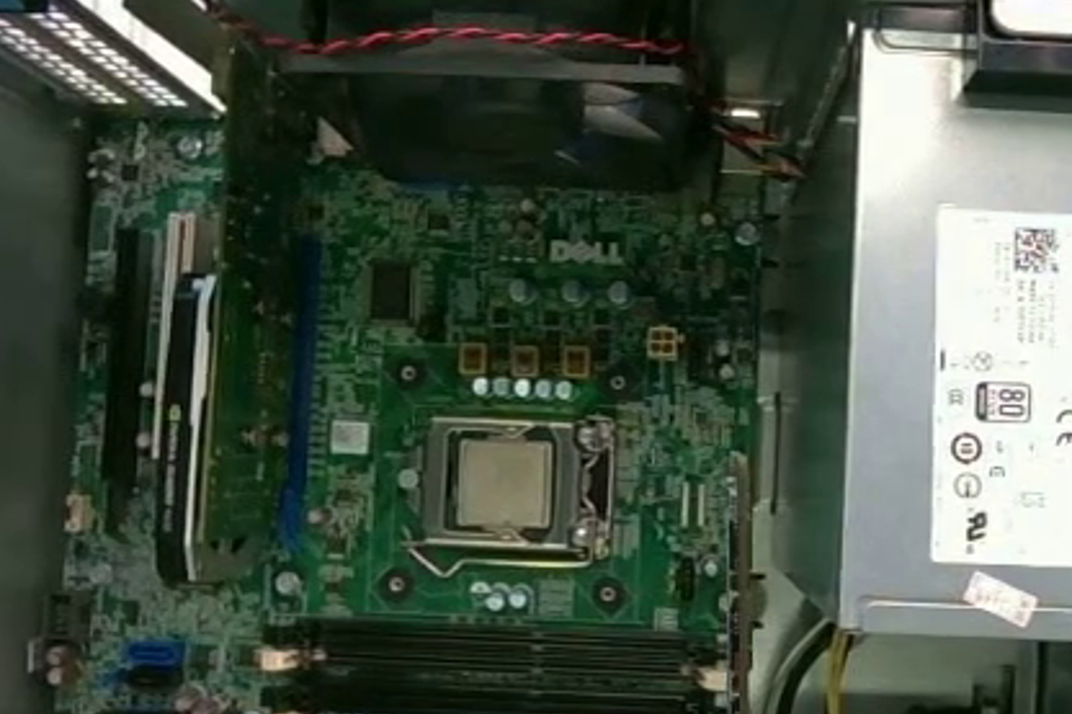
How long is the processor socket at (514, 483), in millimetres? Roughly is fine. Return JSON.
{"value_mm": 65}
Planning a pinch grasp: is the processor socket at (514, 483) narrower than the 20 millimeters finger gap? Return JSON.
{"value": false}
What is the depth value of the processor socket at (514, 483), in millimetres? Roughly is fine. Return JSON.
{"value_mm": 358}
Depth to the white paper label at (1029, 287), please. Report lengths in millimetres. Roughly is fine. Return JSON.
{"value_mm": 226}
